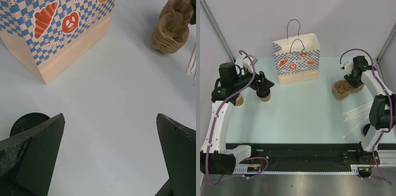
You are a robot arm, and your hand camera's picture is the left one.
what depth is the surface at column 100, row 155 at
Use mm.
About 422 mm

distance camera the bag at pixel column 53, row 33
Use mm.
About 341 mm

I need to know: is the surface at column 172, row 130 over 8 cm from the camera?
Yes

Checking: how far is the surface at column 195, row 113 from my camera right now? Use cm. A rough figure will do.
About 51 cm

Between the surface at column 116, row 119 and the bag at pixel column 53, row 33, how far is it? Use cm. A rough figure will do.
About 27 cm

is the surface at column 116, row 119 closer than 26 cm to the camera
No

